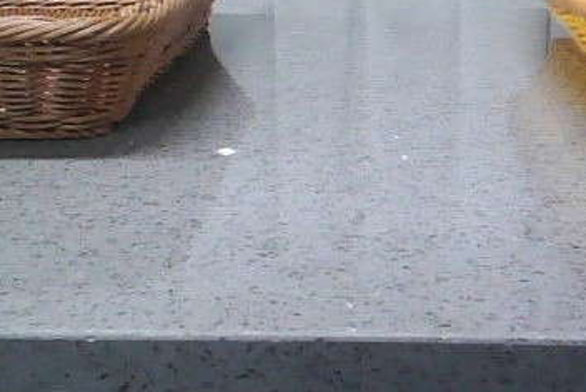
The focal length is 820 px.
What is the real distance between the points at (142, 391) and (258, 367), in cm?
3.9
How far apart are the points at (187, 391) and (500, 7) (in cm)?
66.5
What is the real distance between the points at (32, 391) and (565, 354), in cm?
16.8
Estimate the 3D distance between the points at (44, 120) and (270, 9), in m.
0.48
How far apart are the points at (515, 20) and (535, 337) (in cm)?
64.4
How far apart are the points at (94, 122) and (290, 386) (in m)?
0.21
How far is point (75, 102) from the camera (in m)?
0.39
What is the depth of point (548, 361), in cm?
25.2
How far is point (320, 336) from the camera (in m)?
0.25
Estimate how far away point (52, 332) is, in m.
0.25
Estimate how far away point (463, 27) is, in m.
0.86
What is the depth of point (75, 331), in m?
0.25
